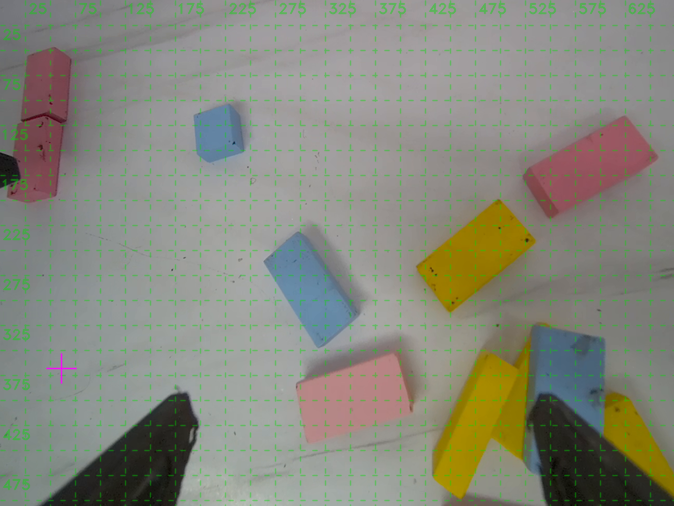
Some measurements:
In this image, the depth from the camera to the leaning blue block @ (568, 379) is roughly 0.16 meters.
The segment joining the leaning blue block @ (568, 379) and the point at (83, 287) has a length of 0.31 meters.
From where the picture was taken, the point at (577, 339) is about 0.16 meters away.
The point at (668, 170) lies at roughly 0.19 meters from the camera.
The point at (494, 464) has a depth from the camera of 0.19 meters.
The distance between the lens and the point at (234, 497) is 0.22 meters.
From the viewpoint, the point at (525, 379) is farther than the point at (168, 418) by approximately 0.08 meters.
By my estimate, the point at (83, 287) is 0.27 meters from the camera.
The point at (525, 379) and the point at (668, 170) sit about 0.14 meters from each other.
